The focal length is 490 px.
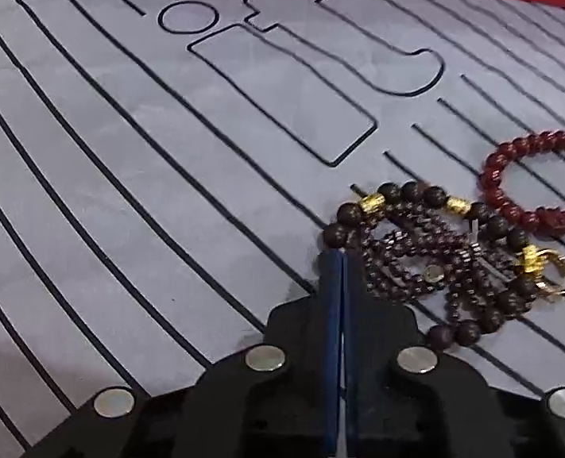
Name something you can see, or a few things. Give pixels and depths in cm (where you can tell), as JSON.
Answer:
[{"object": "dark brown bead bracelet", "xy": [442, 255]}, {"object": "grey line-printed bedsheet", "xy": [64, 176], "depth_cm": 15.0}]

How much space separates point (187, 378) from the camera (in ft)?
0.42

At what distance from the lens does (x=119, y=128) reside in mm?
160

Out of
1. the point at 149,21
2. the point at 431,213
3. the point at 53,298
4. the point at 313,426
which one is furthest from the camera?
the point at 149,21

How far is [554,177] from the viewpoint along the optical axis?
16.9cm

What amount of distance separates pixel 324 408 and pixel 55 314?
0.296 ft

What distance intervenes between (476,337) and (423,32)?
0.14 meters

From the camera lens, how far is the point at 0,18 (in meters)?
0.18

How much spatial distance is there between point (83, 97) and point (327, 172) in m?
0.09

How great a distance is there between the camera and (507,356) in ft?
0.45

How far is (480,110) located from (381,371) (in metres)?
0.14

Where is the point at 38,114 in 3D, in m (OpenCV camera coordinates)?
(-0.089, -0.037, 0.158)

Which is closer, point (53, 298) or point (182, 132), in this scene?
point (53, 298)

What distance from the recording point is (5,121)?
0.16 metres

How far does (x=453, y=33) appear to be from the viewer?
20.0 centimetres

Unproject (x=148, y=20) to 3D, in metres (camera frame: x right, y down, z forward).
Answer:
(-0.058, -0.084, 0.185)

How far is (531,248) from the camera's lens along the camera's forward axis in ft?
0.49

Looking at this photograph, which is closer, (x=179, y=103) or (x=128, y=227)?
(x=128, y=227)
